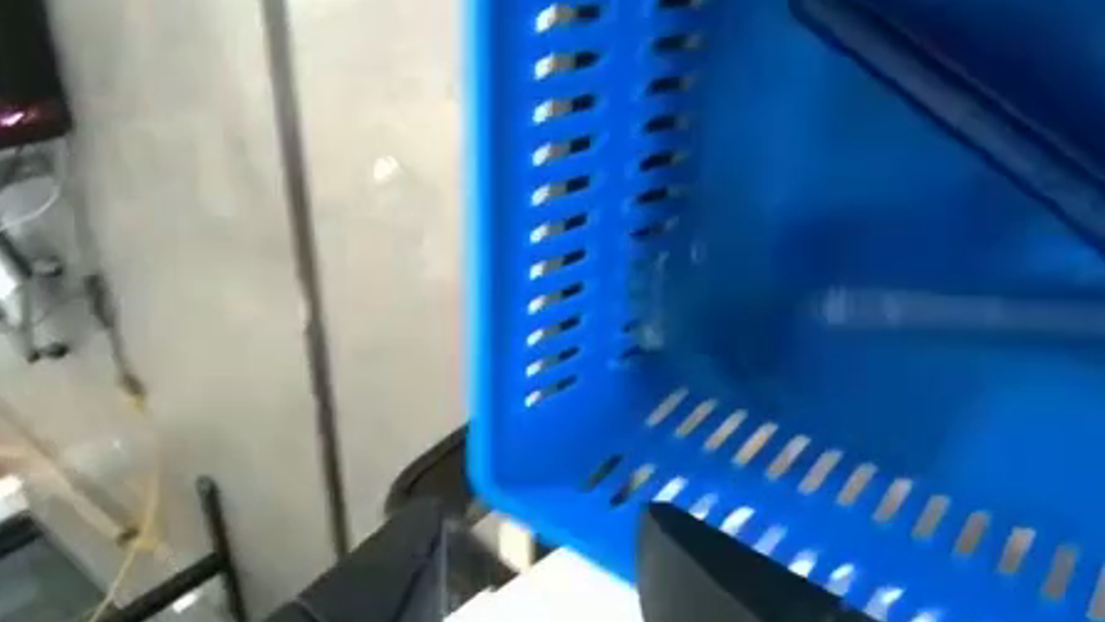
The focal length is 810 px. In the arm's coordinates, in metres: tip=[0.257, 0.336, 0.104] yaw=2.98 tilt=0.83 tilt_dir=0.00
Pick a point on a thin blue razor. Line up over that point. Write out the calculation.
Thin blue razor: pixel (992, 107)
Going straight down, the gripper lands at: (827, 382)
Offset right in the picture ≈ 0.018 m
Offset up in the picture ≈ 0.054 m
Picture right, in the arm's axes = (cos(yaw), sin(yaw)) = (cos(2.98), sin(2.98)) = (-0.987, 0.161)
Picture up, in the arm's axes = (-sin(yaw), cos(yaw)) = (-0.161, -0.987)
Move = offset right · picture right + offset up · picture up = 0.018 · (-0.987, 0.161) + 0.054 · (-0.161, -0.987) = (-0.026, -0.050) m
Goal = tip + move = (0.257, 0.336) + (-0.026, -0.050) = (0.231, 0.286) m
Length of the move = √((-0.026)² + (-0.050)²) = 0.056 m
Lined up to begin with (within 0.02 m)? 0.056 ≥ 0.02, so no
